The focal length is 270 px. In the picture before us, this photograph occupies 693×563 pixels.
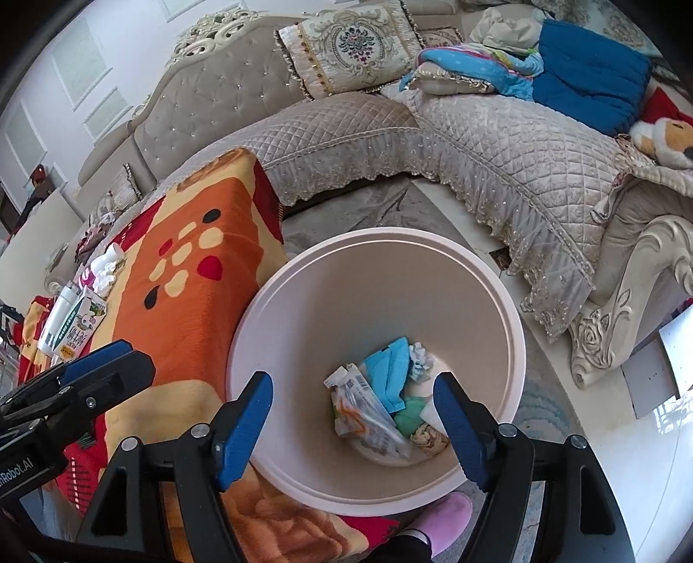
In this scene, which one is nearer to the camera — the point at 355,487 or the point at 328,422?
the point at 355,487

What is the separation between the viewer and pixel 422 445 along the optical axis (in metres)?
0.323

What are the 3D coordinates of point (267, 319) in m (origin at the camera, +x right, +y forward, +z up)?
(-0.089, 0.281, -0.012)

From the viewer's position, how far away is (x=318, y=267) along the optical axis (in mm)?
296

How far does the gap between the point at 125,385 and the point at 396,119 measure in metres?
1.087

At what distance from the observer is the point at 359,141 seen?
870 mm

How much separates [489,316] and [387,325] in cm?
19.4

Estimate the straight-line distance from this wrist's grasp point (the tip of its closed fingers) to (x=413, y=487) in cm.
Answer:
10.2

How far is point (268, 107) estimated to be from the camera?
3.603 ft

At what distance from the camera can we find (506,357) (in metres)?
0.175

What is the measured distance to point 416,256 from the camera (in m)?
0.265

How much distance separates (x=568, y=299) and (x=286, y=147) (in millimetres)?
989

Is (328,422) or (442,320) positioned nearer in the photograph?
(442,320)

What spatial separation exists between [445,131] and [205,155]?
108.6 centimetres

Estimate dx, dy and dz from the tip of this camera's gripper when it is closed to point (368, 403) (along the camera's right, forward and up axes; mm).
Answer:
(27, 237, -100)

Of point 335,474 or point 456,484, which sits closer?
point 456,484

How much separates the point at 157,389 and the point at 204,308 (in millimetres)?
76

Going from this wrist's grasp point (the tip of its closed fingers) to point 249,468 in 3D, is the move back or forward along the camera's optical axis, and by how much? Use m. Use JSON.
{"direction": "forward", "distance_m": 0.040}

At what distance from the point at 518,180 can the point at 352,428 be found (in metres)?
0.576

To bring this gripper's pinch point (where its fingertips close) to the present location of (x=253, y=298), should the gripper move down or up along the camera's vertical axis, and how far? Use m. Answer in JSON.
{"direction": "up", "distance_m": 0.046}

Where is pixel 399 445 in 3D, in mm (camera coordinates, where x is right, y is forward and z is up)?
(69, 328, -188)

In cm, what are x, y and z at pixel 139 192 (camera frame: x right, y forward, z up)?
(-140.1, 125.3, 77.6)

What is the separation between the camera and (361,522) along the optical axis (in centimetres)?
22.2

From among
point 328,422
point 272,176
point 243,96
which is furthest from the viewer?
point 243,96

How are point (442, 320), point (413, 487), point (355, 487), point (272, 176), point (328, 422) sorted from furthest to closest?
point (272, 176) > point (328, 422) > point (442, 320) > point (355, 487) > point (413, 487)

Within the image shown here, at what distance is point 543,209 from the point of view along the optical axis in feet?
1.268

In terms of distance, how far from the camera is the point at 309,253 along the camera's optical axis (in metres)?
0.285
